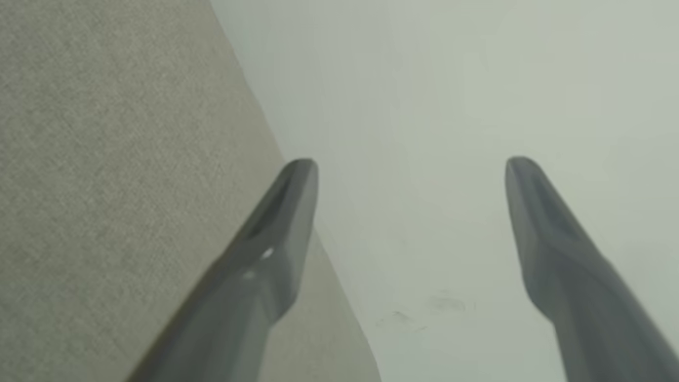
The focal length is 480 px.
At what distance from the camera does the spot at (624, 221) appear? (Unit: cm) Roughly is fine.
roughly 77 cm
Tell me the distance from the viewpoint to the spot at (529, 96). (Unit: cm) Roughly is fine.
roughly 63 cm
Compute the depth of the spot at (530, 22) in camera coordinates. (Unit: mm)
roughly 563 mm
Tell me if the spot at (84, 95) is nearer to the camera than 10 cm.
no
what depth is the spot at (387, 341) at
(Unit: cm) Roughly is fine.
roughly 101 cm
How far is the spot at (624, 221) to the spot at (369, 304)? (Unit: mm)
roughly 492 mm
